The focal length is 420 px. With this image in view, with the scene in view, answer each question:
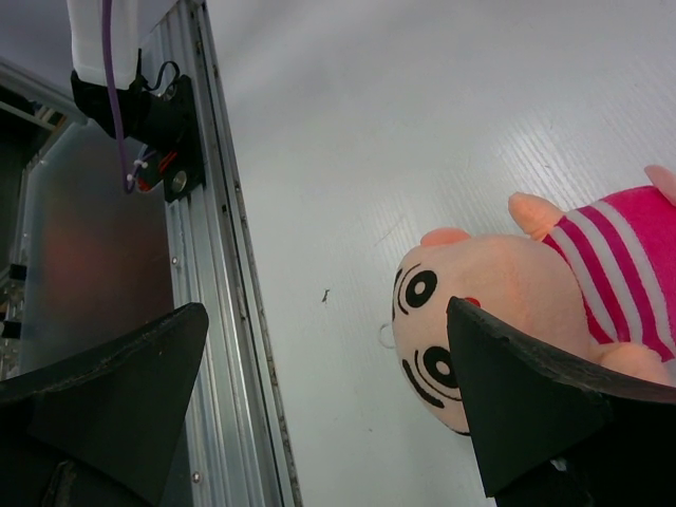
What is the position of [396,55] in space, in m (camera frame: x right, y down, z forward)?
(0.053, -0.188, 0.388)

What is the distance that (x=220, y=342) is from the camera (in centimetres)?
42.4

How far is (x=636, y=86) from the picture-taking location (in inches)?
10.43

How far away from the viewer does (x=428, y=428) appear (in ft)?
0.94

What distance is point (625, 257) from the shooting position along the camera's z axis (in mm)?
188

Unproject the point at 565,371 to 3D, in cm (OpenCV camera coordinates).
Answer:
(4.5, 2.3, 8.2)

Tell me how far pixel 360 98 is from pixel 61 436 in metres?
0.38

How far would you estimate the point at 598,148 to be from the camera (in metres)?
0.27

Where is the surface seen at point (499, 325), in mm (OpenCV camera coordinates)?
(43, 19, 113)

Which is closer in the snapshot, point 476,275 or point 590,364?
point 590,364

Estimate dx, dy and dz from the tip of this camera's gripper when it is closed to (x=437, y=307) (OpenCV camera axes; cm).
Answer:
(5.4, 0.6, 5.9)

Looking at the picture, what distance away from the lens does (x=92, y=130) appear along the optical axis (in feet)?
2.51

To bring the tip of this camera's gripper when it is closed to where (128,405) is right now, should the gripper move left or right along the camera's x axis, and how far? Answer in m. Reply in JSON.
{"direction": "left", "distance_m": 0.043}

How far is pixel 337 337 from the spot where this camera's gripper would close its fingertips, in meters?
0.20

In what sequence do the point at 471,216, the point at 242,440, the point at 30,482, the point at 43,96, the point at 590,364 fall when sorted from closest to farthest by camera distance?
1. the point at 30,482
2. the point at 590,364
3. the point at 471,216
4. the point at 242,440
5. the point at 43,96

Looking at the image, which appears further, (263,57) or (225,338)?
(263,57)

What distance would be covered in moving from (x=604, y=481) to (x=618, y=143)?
0.26m

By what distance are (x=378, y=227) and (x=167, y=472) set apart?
0.864 feet

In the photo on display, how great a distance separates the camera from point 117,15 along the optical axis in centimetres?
37.9

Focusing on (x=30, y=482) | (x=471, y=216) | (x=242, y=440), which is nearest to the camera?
(x=30, y=482)

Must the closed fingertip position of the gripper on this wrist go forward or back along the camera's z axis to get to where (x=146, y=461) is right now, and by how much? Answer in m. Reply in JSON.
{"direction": "back", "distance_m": 0.046}

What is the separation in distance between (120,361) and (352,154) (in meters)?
0.33

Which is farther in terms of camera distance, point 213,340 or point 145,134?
point 145,134

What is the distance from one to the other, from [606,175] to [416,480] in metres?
0.23

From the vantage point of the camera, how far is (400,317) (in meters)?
0.23

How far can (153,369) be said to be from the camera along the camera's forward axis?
107 mm

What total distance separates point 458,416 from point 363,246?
0.18 m
